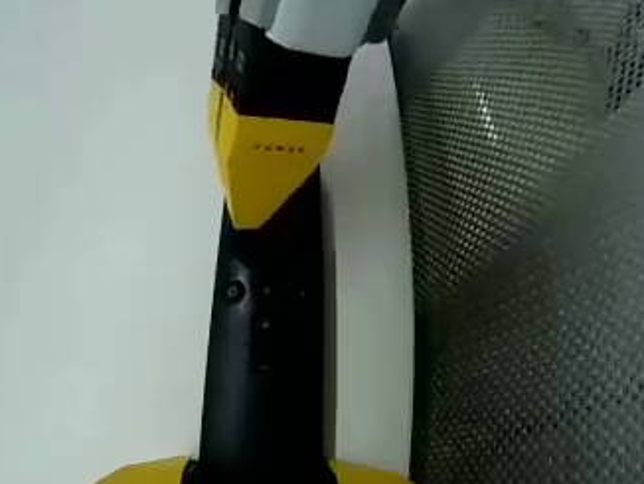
1. Which object lies further away from the lens, the black remote at pixel (257, 378) or pixel (354, 475)? Tell me briefly.
Probably the black remote at pixel (257, 378).
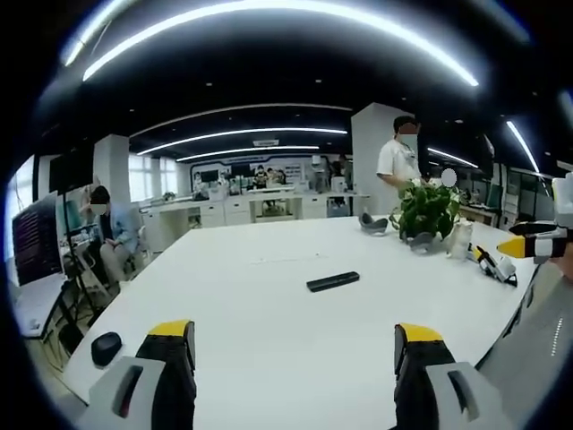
2. Which object lies further away from the lens, the slim black rectangular remote control at pixel (333, 281) or pixel (282, 216)? Tell me briefly.
Probably pixel (282, 216).
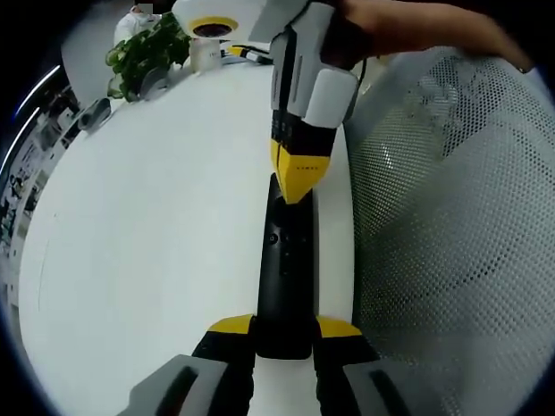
3. Which object lies further away from the lens, the remote at pixel (285, 278) or the white table at pixel (151, 260)? Tell me briefly.
Probably the white table.
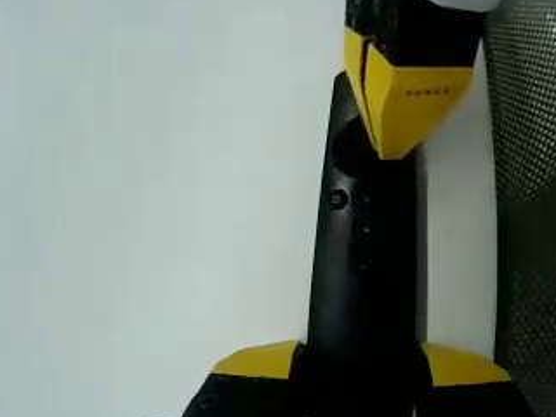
4. Which object lies further away from the lens, the black remote control at pixel (358, 271) or the white tabletop at pixel (101, 167)? Tell me briefly.
Probably the white tabletop.
